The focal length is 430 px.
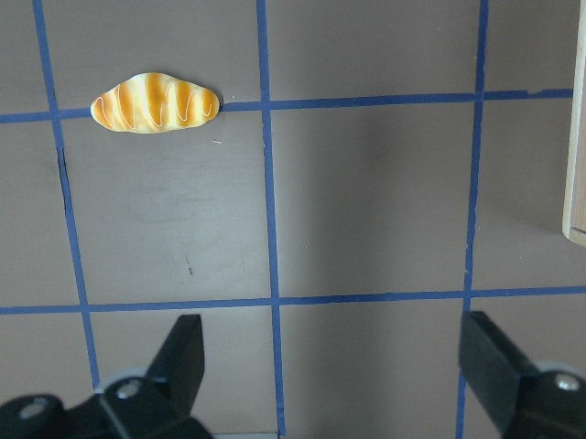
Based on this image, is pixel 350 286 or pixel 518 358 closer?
pixel 518 358

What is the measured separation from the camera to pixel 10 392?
563 mm

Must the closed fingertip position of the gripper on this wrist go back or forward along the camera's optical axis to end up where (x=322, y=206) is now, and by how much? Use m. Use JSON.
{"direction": "forward", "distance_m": 0.347}

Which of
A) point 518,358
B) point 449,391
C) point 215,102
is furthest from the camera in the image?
point 449,391

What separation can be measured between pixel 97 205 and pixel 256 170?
0.194 meters

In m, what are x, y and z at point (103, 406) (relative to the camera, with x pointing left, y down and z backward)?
(0.043, 0.041, -0.093)

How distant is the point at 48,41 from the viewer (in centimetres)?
46.4

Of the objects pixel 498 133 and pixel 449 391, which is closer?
pixel 498 133

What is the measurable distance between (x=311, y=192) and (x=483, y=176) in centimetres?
20.1

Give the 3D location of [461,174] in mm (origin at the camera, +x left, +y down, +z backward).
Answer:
(-186, -51, -498)

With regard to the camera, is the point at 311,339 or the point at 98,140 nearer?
the point at 98,140

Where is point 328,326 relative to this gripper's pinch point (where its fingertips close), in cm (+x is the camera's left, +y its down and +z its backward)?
(-2.4, 9.9, -38.3)

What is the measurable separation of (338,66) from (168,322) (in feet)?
1.218

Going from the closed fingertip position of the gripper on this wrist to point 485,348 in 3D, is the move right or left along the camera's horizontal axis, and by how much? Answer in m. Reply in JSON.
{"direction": "right", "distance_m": 0.042}

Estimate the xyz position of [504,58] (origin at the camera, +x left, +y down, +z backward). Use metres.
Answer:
(-0.224, -0.175, -0.468)

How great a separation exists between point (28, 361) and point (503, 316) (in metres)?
0.611

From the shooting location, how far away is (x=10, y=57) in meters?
0.468

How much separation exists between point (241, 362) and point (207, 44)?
1.270 ft

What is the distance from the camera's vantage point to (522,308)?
536mm

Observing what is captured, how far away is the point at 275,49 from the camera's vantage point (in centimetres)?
46.6

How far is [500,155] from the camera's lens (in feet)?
1.616

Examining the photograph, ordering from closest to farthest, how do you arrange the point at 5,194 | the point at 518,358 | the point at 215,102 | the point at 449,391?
the point at 518,358
the point at 215,102
the point at 5,194
the point at 449,391

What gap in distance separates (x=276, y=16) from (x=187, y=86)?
0.399 ft

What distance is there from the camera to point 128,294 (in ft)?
1.744

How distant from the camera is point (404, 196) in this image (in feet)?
1.651

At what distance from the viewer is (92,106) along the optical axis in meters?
0.455

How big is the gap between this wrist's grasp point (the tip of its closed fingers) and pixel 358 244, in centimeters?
36.3
